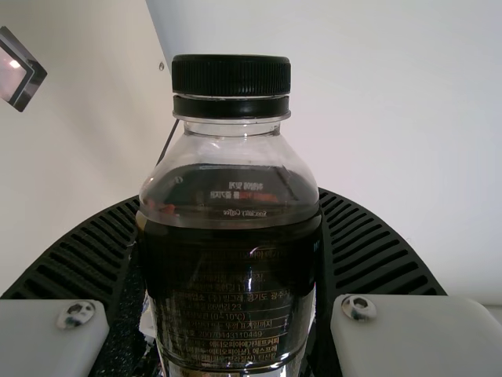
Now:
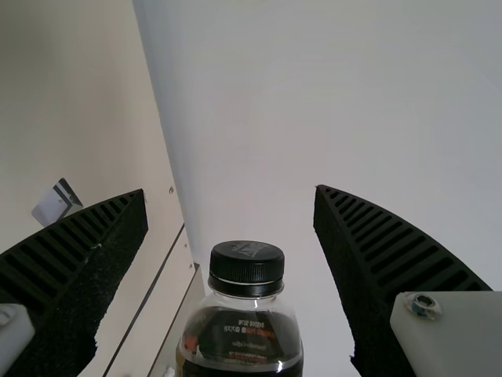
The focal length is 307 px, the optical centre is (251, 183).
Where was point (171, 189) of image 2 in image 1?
[161, 65]
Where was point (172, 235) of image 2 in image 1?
[167, 122]
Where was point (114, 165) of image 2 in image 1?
[78, 21]
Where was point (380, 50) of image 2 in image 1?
out of view
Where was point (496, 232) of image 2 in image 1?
out of view
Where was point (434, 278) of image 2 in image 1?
on the gripper
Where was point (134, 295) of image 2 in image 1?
[133, 184]
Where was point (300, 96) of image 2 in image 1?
out of view
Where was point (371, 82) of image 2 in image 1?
out of view
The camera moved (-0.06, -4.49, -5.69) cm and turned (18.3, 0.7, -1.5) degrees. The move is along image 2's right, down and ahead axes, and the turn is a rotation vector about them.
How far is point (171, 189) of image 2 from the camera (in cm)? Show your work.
Match in image 1: (161, 65)
Lens distortion: small
With the camera's turn undone = (161, 65) rotated by (-18.3, -0.7, 1.5) degrees = (165, 166)
Shift in y = 166 − 189 = -23 px
Pixels from centre = 166 − 183 = -17 px
Depth = (focal length × move down − pixels from centre × move ahead) / shift = (307 × (-4.49) − (-17) × (-5.69)) / (-23) = (-1378.43 − 96.73) / (-23) = -1475.16 / (-23) = 64.1 cm
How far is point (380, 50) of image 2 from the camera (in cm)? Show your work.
Match in image 1: out of view, so can't triangulate
Depth ≈ 37.8 cm
